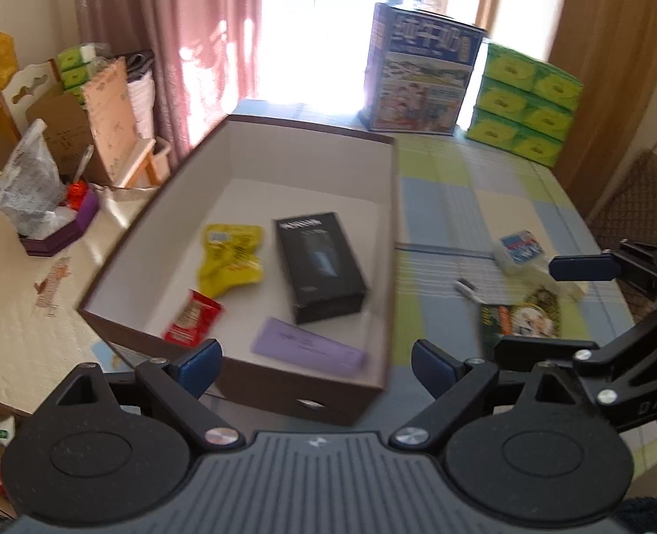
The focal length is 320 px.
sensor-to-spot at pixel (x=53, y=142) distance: 71 centimetres
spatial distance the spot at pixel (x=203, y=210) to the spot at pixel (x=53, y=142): 85 centimetres
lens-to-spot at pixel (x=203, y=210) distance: 41 centimetres
